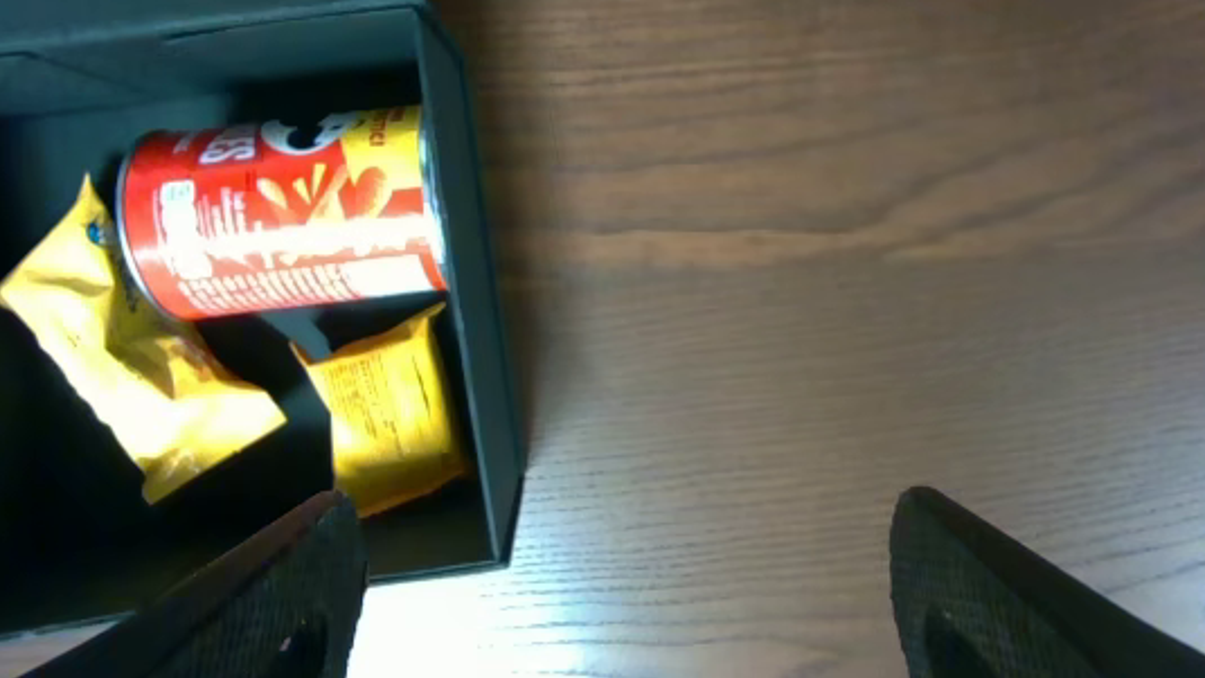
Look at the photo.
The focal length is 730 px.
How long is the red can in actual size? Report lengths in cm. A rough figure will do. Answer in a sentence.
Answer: I'd say 10 centimeters.
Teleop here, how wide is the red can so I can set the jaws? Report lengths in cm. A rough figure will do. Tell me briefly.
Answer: Roughly 6 centimeters.
